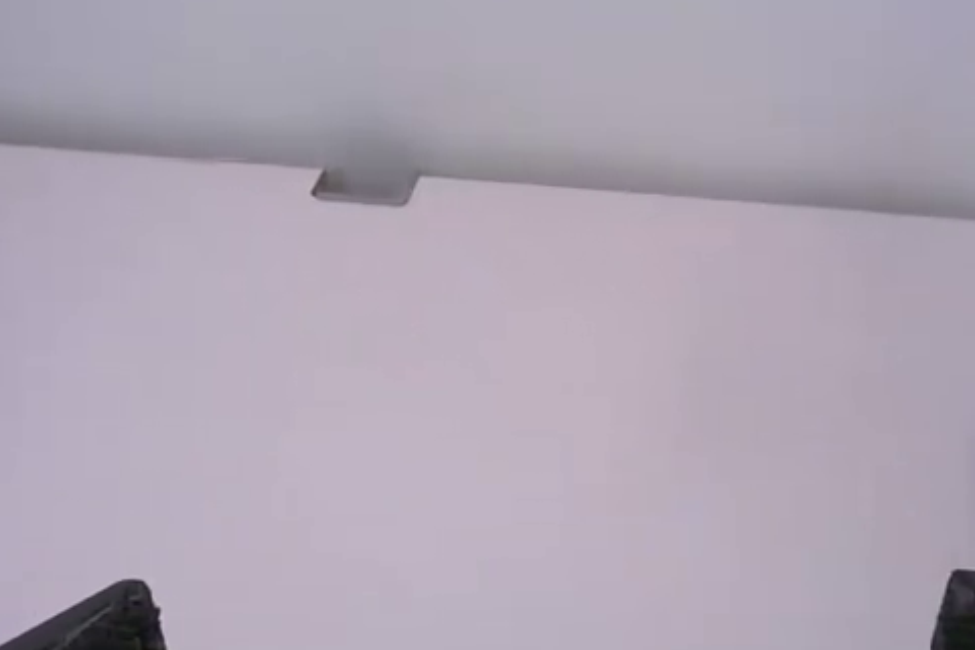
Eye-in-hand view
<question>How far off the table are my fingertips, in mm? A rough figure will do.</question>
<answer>221</answer>
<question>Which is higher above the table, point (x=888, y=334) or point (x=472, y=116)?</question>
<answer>point (x=472, y=116)</answer>
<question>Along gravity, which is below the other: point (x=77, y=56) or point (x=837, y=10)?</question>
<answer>point (x=77, y=56)</answer>
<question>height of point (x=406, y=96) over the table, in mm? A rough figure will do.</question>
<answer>43</answer>
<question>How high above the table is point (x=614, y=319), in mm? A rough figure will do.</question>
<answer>0</answer>
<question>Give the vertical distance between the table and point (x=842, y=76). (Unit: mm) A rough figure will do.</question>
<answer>73</answer>
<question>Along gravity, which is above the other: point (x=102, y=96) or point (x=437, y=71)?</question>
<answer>point (x=437, y=71)</answer>
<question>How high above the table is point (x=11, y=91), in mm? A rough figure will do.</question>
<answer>30</answer>
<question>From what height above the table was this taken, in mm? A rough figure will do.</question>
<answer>315</answer>
